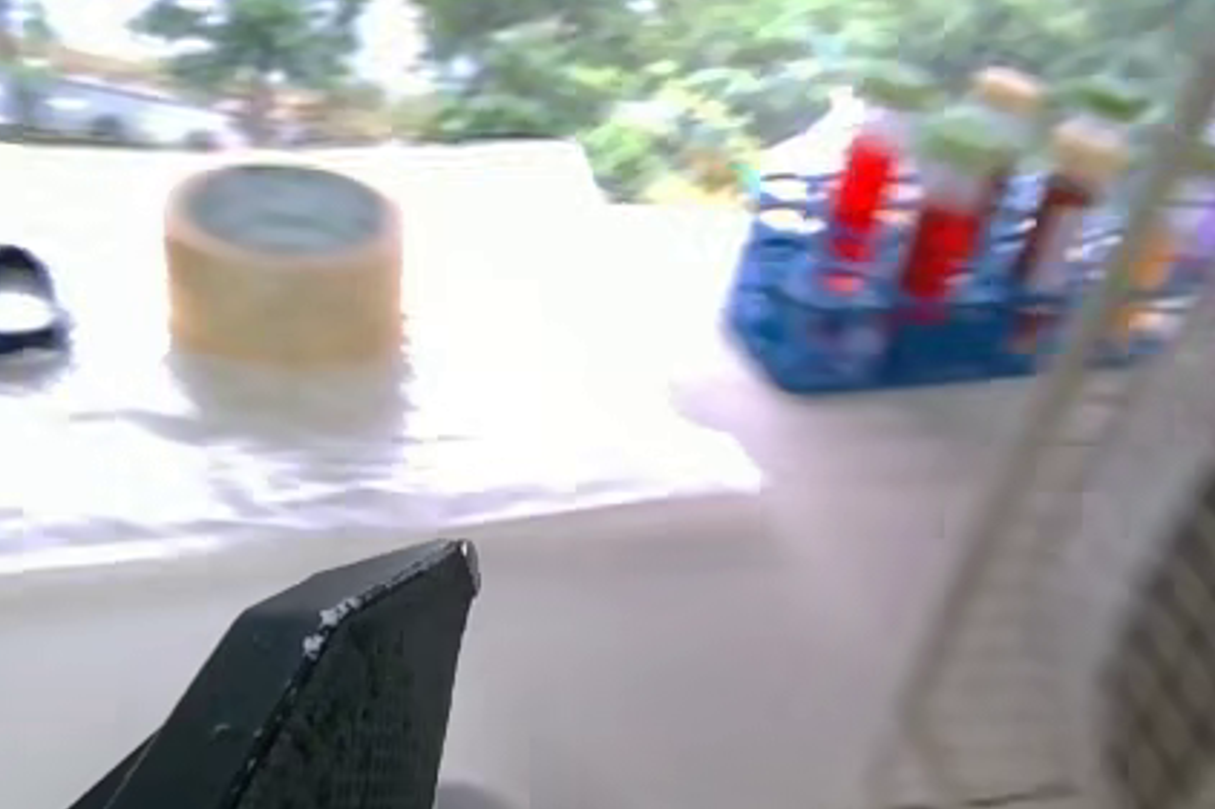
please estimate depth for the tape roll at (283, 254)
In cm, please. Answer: The depth is 39.4 cm.
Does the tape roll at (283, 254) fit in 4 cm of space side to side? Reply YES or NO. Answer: NO
